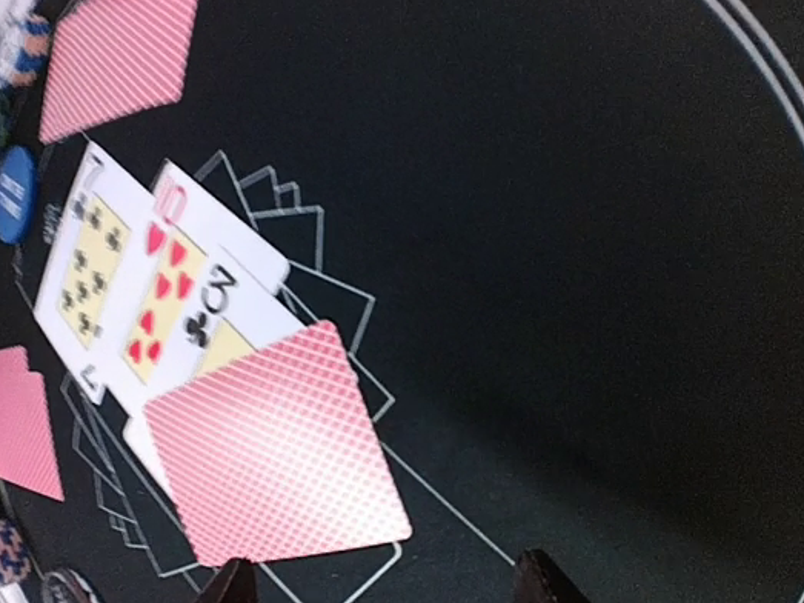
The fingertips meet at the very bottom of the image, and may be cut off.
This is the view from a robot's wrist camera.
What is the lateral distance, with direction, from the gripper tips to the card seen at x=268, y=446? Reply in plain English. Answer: Maybe 34 mm to the left.
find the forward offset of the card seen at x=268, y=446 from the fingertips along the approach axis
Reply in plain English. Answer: That'd be 59 mm.
